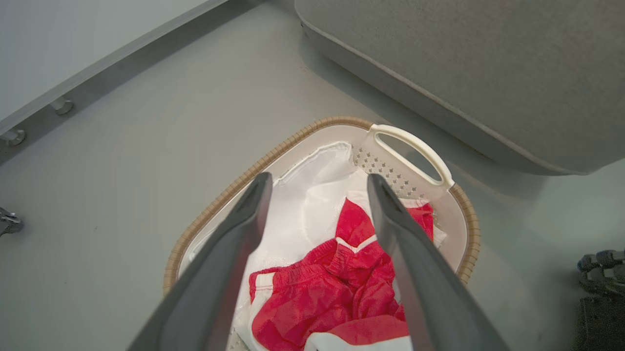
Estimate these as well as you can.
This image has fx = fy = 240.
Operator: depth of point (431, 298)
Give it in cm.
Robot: Maybe 6.8 cm.
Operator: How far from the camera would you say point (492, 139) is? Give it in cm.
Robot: 33.7 cm or so.
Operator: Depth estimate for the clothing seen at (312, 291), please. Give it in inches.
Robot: Estimated at 9.9 in.
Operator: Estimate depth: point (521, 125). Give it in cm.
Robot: 30.1 cm.
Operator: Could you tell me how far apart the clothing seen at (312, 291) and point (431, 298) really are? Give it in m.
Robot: Best guess: 0.203 m.
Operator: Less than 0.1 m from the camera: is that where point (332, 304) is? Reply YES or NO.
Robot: NO
